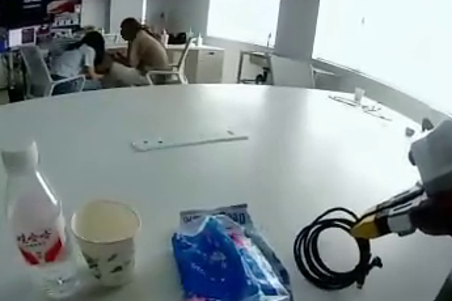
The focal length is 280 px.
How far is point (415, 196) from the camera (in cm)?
26.2
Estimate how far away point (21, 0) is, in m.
2.15
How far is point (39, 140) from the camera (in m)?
0.60
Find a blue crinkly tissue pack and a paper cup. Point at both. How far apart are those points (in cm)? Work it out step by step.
Blue crinkly tissue pack: pixel (231, 272), depth ≈ 29.2 cm
Paper cup: pixel (102, 227), depth ≈ 28.7 cm
Difference across the image ≈ 14.8 cm
Depth difference = 29.2 - 28.7 = 0.5 cm
Total distance = √(difference across the image² + depth difference²) = √(14.8² + 0.5²) = 14.8 cm
